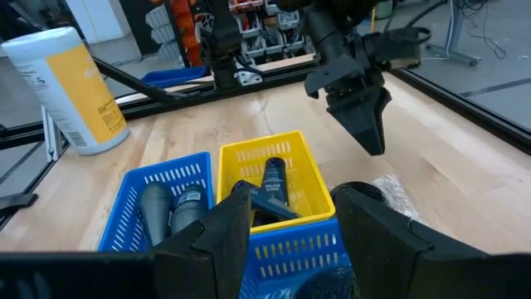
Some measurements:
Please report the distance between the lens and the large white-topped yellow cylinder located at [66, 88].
17.5 in
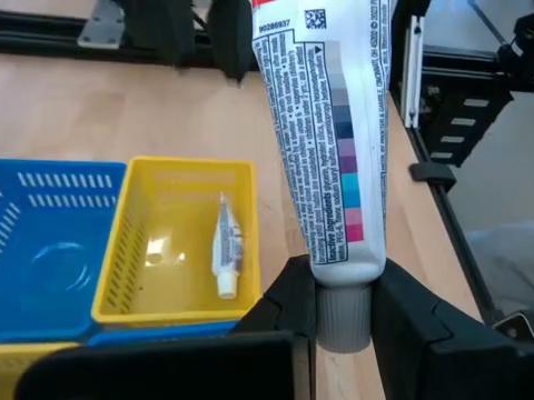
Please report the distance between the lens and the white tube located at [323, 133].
3.0 in
